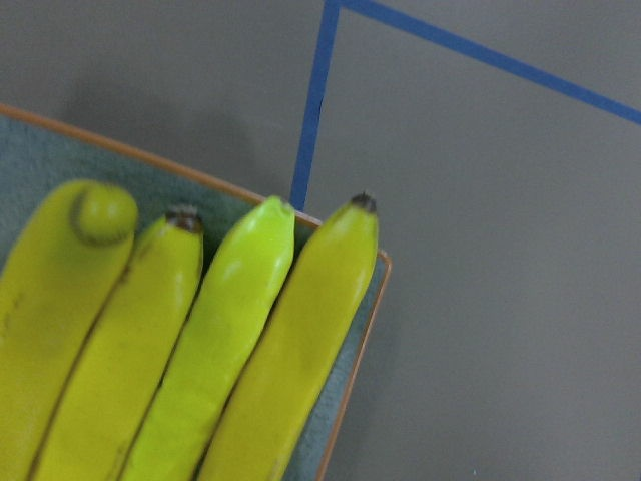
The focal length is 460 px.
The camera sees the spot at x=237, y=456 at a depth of 20 cm.
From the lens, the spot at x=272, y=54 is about 32 cm away.
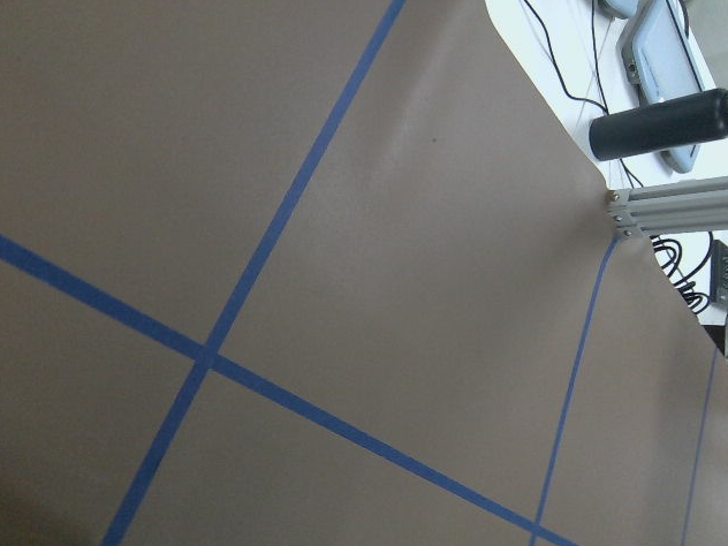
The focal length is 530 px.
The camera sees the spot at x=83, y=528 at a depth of 28 cm.
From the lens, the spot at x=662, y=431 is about 75 cm away.
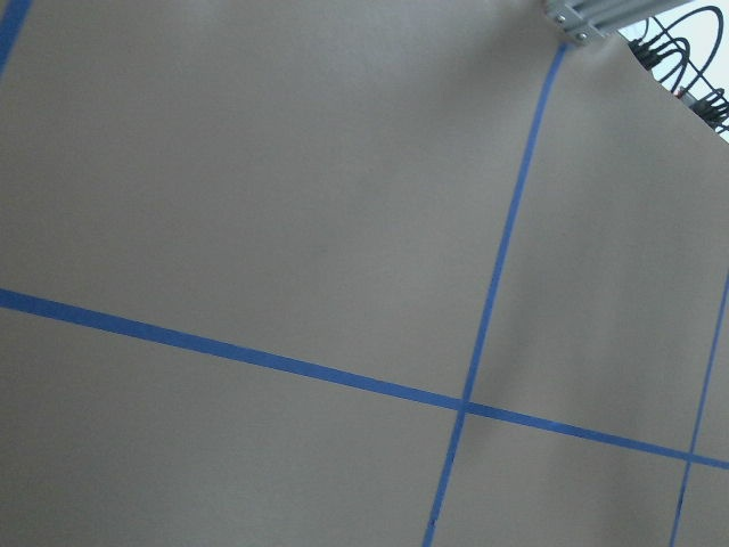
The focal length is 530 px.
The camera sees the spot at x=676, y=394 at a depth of 69 cm.
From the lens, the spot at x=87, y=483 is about 33 cm away.
